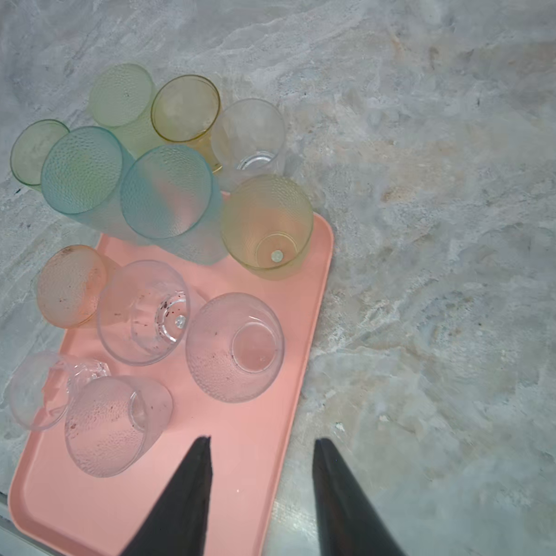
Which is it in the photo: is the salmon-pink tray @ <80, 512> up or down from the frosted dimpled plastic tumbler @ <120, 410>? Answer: down
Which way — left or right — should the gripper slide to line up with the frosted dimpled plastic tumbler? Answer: left
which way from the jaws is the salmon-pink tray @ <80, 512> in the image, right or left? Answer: left
